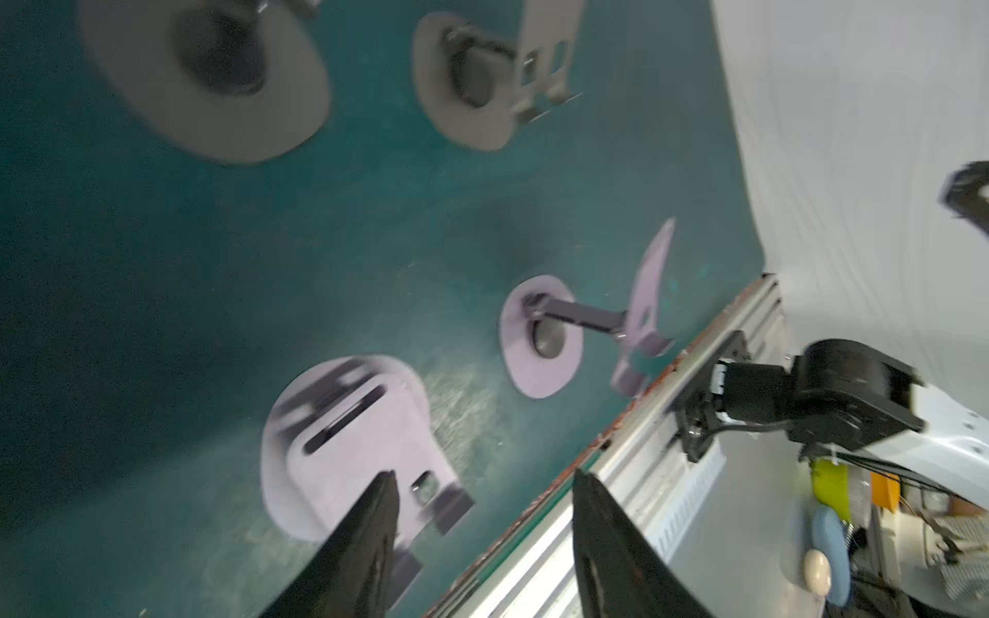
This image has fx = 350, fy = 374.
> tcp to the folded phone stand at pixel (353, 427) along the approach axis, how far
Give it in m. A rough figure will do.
About 0.06 metres
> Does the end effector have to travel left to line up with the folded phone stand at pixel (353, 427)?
Yes
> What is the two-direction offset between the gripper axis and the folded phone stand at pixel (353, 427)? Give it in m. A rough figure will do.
Left 0.06 metres and down 0.04 metres
